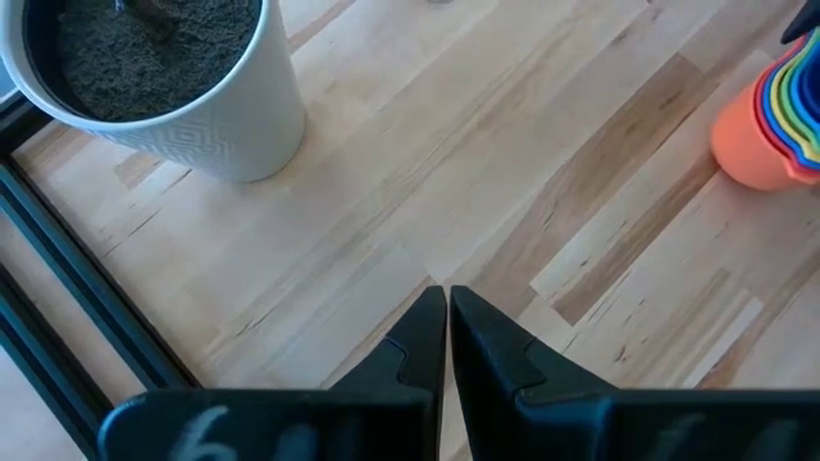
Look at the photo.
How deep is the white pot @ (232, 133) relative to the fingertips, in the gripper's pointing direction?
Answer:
Roughly 13.8 cm ahead of the tips.
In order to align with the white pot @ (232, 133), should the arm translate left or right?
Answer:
Hmm, left.
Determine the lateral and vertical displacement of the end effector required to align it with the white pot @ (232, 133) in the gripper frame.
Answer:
It's 11.1 cm left and 3.0 cm up.
